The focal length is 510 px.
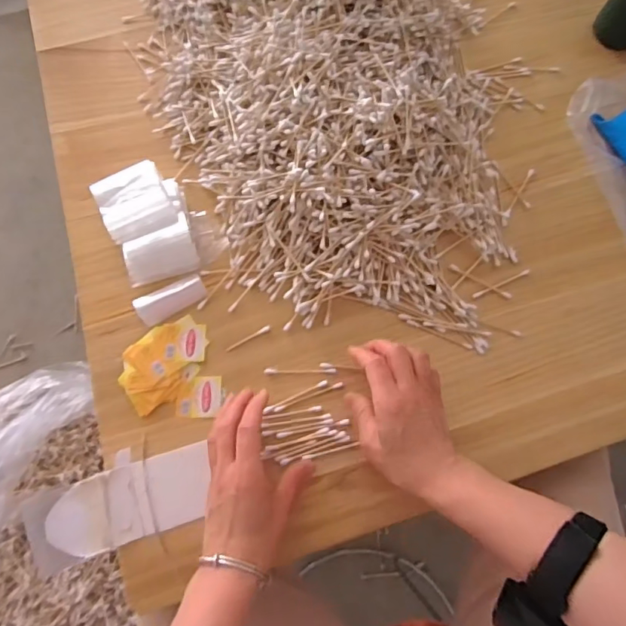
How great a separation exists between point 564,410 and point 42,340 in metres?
0.896

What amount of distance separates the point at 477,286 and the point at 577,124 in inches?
9.21

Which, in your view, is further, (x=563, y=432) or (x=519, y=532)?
(x=563, y=432)

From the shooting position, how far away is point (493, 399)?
49.1 cm

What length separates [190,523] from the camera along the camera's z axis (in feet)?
1.535

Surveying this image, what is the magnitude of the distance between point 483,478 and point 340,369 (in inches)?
6.19

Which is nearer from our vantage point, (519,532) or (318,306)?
(519,532)

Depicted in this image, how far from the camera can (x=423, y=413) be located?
42.5 cm

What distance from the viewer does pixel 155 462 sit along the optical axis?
18.64 inches

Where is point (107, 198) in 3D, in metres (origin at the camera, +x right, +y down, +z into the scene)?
(-0.207, -0.116, 0.503)

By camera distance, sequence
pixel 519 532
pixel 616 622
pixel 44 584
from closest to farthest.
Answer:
1. pixel 616 622
2. pixel 519 532
3. pixel 44 584

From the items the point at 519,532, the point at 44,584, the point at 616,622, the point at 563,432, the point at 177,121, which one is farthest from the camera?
the point at 44,584

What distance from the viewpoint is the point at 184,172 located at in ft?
1.781

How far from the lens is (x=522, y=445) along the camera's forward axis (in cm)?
48.1

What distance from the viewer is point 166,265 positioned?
1.636 ft

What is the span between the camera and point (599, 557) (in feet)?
1.113

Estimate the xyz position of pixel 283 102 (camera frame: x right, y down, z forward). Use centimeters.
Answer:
(-3.0, -21.3, 49.5)

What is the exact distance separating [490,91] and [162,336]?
18.01 inches

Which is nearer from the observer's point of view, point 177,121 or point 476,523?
point 476,523

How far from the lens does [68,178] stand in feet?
1.741

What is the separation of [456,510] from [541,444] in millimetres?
144

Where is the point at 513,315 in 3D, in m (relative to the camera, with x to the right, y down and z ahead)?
(0.199, 0.001, 0.507)

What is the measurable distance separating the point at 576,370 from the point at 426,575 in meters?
0.483
